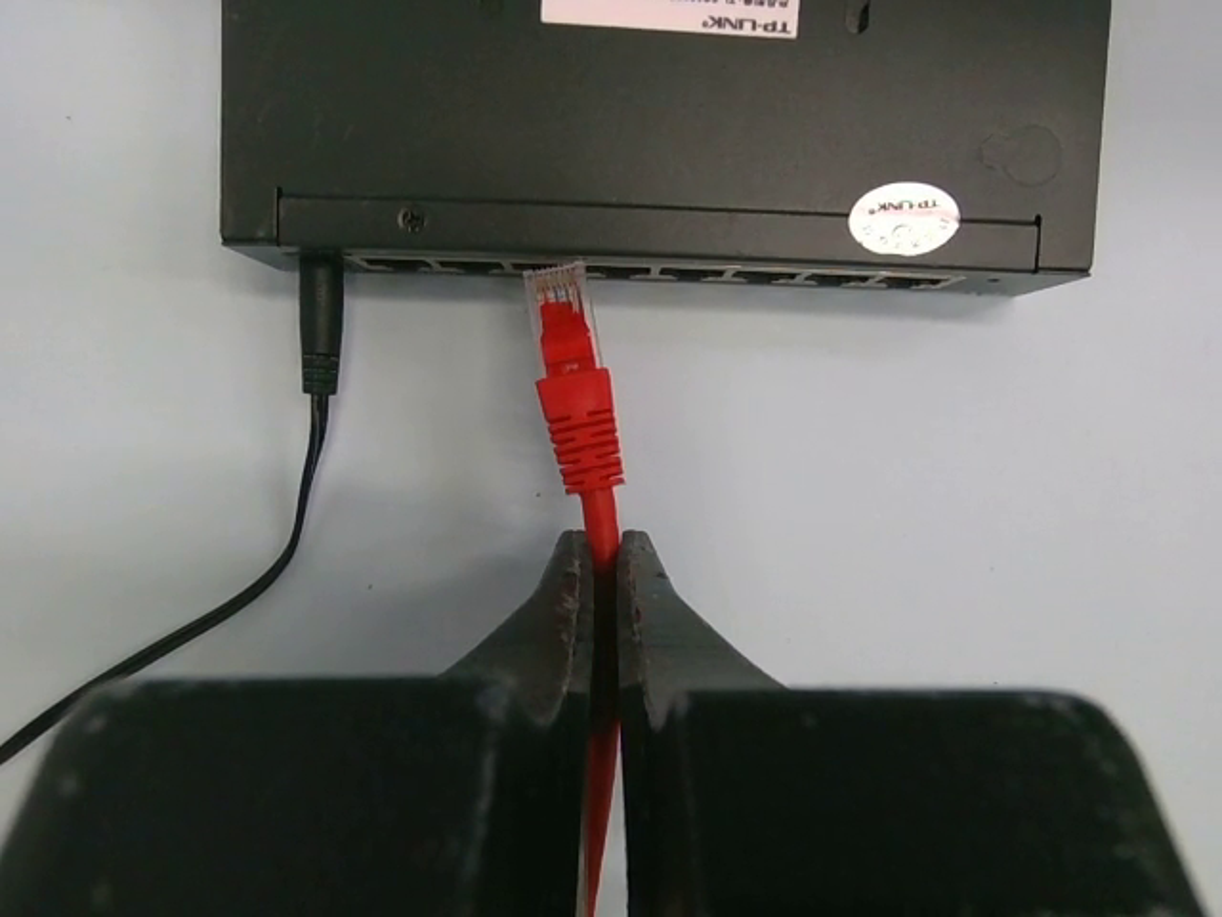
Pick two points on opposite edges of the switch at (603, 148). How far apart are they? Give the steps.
Physical size ~ 15.5 cm
Endpoints: (224, 148), (1098, 148)
Apparent size = 1098 - 224 = 874 px
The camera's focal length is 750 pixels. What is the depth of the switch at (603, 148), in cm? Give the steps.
Depth = focal length * physical size / apparent size = 750 * 15.5 / 874 = 13.3 cm
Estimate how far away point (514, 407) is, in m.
0.158
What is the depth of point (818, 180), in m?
0.133
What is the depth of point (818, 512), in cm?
16.0
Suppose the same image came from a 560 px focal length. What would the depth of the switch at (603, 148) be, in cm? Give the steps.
Depth = focal length * physical size / apparent size = 560 * 15.5 / 874 = 9.9 cm
